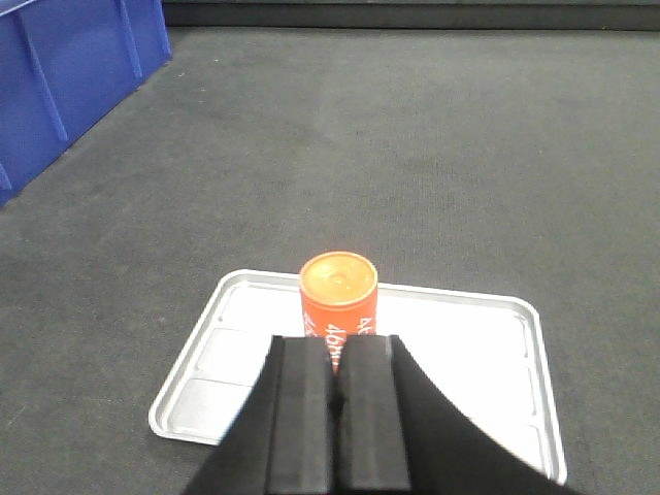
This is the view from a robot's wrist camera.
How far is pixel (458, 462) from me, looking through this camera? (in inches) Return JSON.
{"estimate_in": 2.7}

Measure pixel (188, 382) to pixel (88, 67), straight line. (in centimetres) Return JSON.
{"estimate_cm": 44.9}

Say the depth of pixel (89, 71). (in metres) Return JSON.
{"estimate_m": 0.613}

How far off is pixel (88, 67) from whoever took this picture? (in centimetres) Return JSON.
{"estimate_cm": 61.0}

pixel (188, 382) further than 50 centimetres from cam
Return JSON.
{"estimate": false}

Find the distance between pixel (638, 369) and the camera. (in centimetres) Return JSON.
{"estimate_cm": 33.1}

